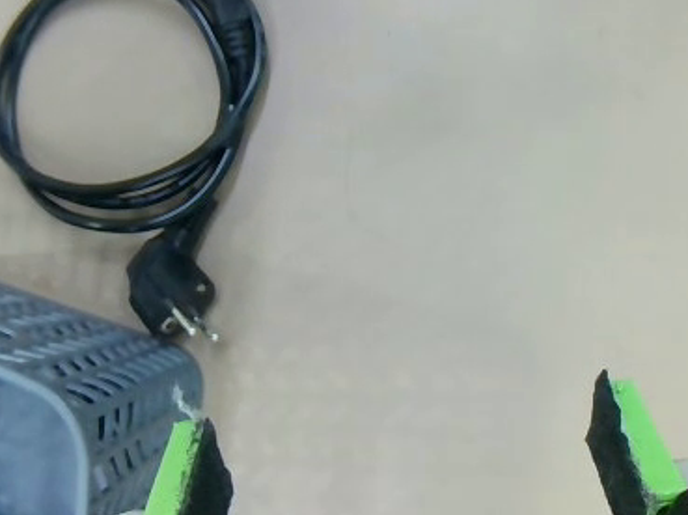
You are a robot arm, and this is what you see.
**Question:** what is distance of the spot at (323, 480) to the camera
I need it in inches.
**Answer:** Roughly 12.7 in from the viewpoint.

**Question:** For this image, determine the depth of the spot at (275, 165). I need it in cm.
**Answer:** That's 31.8 cm.

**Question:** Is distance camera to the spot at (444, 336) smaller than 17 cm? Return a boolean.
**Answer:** false

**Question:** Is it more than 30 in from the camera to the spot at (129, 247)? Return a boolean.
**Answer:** false

